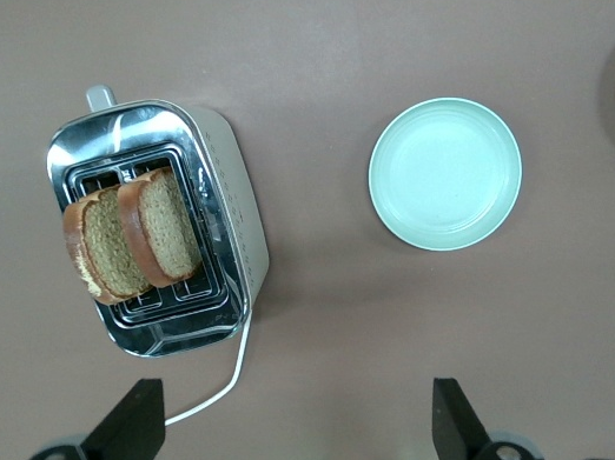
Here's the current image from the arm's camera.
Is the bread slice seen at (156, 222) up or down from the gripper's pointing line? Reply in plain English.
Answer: In gripper coordinates, pointing straight at the bread slice seen at (156, 222) requires the gripper to move up.
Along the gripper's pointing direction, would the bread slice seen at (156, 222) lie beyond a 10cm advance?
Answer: yes
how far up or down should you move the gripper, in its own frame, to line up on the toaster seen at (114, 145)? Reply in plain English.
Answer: The gripper's vertical error to the toaster seen at (114, 145), expressed in its own frame, is 10.4cm up.
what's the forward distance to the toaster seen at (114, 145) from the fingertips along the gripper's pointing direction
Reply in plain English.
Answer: The forward distance from the fingertips along the approach axis to the toaster seen at (114, 145) is 26.4cm.
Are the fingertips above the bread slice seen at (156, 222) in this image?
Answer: No.
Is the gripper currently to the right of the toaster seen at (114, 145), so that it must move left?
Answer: yes
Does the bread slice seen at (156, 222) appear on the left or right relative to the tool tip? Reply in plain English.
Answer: To center on the bread slice seen at (156, 222), the arm must translate left.
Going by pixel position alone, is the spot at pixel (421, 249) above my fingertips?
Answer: Yes.
